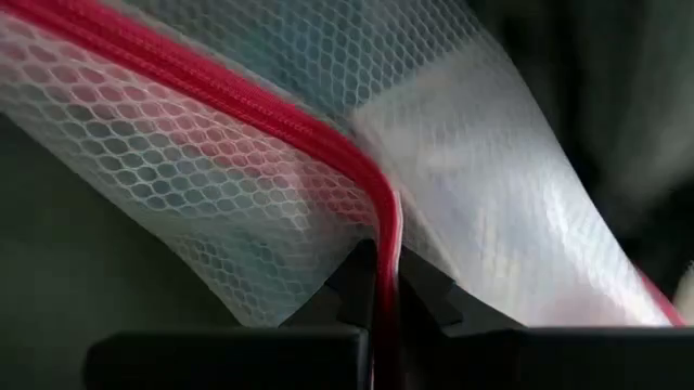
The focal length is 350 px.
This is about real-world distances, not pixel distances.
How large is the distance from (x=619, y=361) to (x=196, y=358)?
42 millimetres

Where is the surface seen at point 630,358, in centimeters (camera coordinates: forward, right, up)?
(3.5, 2.8, -1.6)

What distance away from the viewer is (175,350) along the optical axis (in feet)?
0.11

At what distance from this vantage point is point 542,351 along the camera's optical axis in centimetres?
3.4

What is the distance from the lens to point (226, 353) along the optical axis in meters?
0.03

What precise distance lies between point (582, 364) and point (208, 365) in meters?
0.04

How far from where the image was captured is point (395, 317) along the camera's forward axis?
8.3cm

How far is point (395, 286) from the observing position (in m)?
0.08

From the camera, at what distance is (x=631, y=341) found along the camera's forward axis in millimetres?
35

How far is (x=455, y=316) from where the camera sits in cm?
6.1

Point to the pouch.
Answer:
(217,184)

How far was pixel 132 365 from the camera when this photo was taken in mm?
34

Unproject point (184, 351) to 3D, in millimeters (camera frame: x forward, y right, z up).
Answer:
(34, -16, -15)
